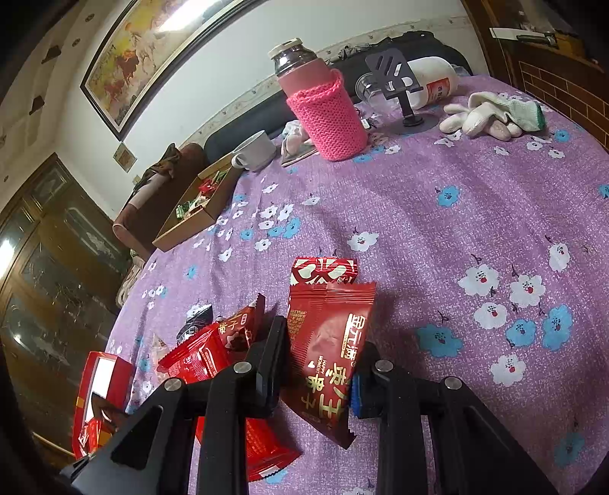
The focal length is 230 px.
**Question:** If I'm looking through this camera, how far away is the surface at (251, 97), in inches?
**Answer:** around 51.9 inches

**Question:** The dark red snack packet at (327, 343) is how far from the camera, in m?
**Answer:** around 0.087 meters

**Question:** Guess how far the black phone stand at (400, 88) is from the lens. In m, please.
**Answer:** around 0.241 meters

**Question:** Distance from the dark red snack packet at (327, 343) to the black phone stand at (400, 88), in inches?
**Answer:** around 13.2 inches

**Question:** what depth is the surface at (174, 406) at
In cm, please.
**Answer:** around 5.2 centimeters

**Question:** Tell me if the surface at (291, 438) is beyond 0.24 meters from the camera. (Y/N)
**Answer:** N

